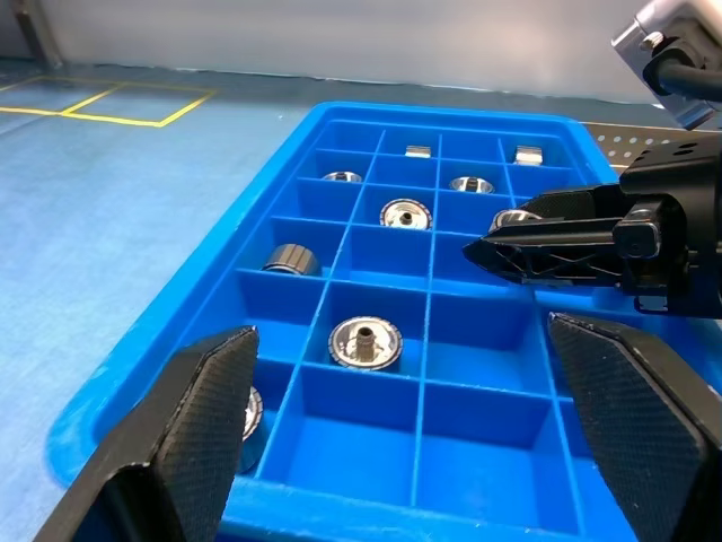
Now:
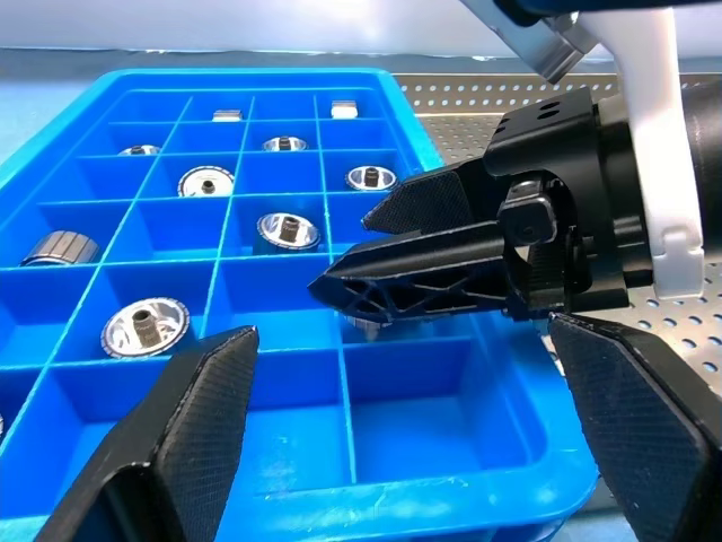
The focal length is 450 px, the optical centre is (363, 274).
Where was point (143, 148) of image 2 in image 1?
[346, 175]
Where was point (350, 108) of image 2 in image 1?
[535, 155]
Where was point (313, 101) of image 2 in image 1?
[498, 144]
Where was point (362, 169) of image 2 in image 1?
hidden
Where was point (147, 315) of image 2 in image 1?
[369, 333]
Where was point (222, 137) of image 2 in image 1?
[416, 172]
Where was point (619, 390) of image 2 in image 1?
on the gripper
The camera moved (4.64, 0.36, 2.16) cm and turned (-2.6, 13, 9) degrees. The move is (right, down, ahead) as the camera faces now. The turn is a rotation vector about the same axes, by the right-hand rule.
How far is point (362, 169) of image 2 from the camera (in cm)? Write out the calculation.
In image 1: hidden, so can't triangulate
Depth by eye ≈ 27.6 cm
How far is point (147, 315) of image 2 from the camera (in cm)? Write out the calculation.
In image 1: (369, 333)
Lens distortion: small
With the camera's turn undone = (369, 333) rotated by (2.6, -13, -9) degrees = (274, 320)
Shift in x = 274 − 147 = 127 px
Pixels from centre = 274 − 363 = -89 px
Depth = (focal length × move right − pixels from centre × move ahead) / shift = (450 × 4.64 − (-89) × 2.16) / 127 = (2088 − (-192.24)) / 127 = 2280.24 / 127 = 18.0 cm
